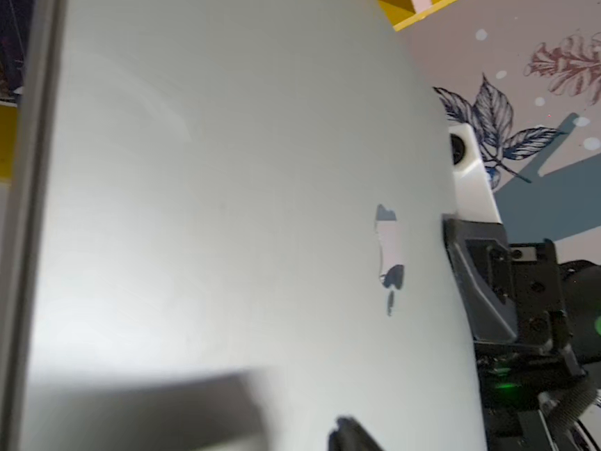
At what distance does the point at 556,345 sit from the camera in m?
0.328

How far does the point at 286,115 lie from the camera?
12.9 centimetres

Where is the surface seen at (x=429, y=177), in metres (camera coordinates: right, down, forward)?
(0.066, -0.026, 0.282)

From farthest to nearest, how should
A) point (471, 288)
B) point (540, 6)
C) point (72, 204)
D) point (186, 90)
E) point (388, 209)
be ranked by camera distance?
point (540, 6)
point (471, 288)
point (388, 209)
point (186, 90)
point (72, 204)

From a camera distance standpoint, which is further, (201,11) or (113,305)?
(201,11)

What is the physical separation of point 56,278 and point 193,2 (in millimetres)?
62

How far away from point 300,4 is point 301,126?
3.9 cm

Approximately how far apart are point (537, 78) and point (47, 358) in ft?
2.786

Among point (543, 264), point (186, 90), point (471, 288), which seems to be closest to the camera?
point (186, 90)

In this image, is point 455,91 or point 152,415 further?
point 455,91

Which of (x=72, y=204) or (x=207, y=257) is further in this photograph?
(x=207, y=257)

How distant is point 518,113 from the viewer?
0.799 m

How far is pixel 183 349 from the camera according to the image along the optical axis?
87mm

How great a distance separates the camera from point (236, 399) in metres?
0.101

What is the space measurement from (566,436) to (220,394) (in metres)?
0.366

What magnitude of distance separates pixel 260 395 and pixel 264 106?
64 mm

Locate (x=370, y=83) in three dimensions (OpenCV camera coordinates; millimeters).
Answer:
(27, -55, 203)

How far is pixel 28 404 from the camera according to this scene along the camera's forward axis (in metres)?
0.057

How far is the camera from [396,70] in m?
0.249

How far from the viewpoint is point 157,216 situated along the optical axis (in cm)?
8.1

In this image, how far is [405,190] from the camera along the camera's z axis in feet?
0.771

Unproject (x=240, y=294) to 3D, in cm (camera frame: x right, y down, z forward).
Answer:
(-1.4, 1.4, 10.4)

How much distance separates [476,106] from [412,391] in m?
0.693
